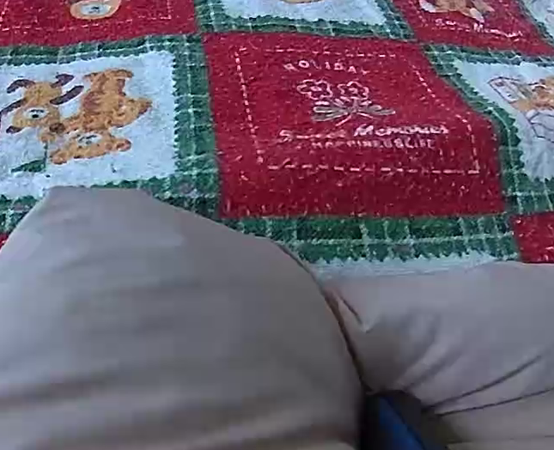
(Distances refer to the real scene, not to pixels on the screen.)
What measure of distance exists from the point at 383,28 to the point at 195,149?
111 mm

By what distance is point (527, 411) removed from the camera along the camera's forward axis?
114 millimetres

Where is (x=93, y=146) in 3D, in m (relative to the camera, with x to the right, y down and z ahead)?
(-0.052, -0.023, 0.146)

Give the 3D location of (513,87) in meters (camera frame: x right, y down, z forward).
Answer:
(0.099, -0.055, 0.196)

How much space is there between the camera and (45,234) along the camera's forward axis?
94 mm

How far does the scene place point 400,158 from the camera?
15.8 centimetres

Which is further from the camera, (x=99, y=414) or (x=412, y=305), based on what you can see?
(x=412, y=305)

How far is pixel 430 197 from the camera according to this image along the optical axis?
152mm

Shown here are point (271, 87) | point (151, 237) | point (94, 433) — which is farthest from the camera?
point (271, 87)

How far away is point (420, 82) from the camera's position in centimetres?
18.8

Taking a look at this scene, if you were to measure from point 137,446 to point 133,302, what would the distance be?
0.025 meters

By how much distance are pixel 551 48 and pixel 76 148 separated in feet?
0.747

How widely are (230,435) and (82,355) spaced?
0.025 metres

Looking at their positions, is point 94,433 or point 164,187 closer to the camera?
point 94,433

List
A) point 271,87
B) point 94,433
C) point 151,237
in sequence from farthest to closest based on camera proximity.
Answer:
point 271,87 > point 151,237 > point 94,433

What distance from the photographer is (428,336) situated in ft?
0.385

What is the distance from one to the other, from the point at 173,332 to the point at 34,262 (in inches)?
1.18

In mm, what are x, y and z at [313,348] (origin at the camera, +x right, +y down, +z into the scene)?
(8, 23, 99)

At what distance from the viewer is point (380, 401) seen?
108 millimetres

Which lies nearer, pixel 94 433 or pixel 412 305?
pixel 94 433

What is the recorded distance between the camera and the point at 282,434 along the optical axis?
0.079 m

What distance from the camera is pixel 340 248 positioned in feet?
0.452

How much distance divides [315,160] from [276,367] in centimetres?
7.8
